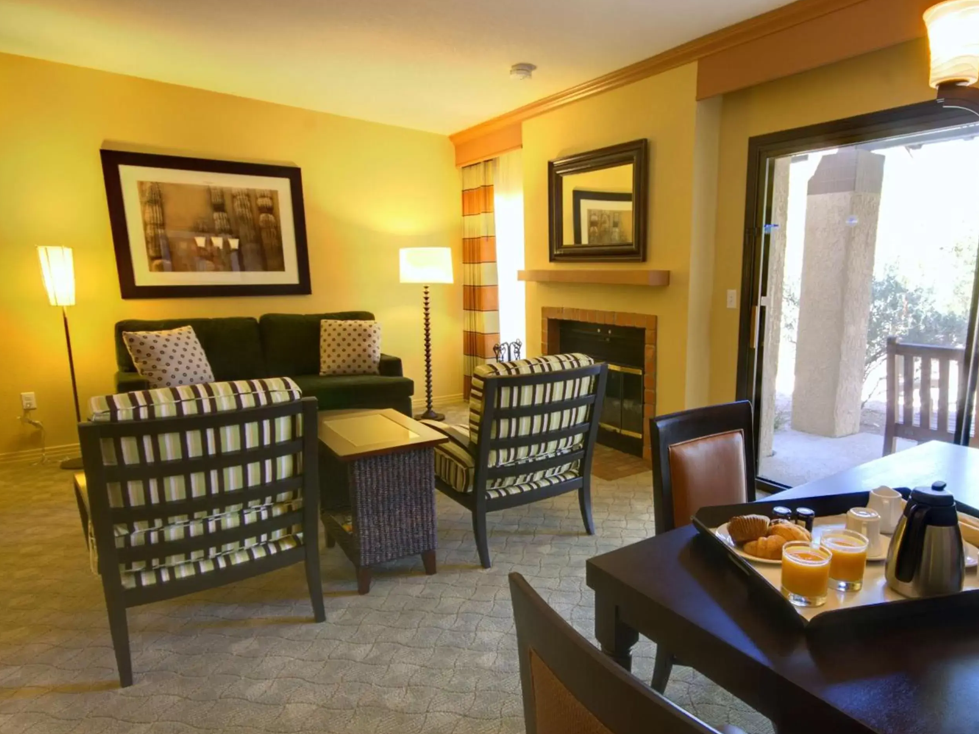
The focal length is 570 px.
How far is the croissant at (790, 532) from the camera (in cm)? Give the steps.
Endpoints: (771, 523), (810, 540)
Real size ≈ 8.6 cm
Apparent size = sqrt((810 - 771)^2 + (540 - 523)^2) = 43 px
Depth = focal length * real size / apparent size = 570 * 8.6 / 43 = 114.0 cm
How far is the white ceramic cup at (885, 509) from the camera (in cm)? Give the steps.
Endpoints: (886, 486), (886, 534)
Real size ≈ 10.5 cm
Apparent size = 534 - 486 = 48 px
Depth = focal length * real size / apparent size = 570 * 10.5 / 48 = 124.7 cm
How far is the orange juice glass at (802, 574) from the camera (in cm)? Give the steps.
Endpoints: (805, 542), (805, 607)
Real size ≈ 10.8 cm
Apparent size = 607 - 542 = 65 px
Depth = focal length * real size / apparent size = 570 * 10.8 / 65 = 94.7 cm
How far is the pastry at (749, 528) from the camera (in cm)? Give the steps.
Endpoints: (727, 529), (770, 529)
Real size ≈ 8.6 cm
Apparent size = 770 - 727 = 43 px
Depth = focal length * real size / apparent size = 570 * 8.6 / 43 = 114.0 cm
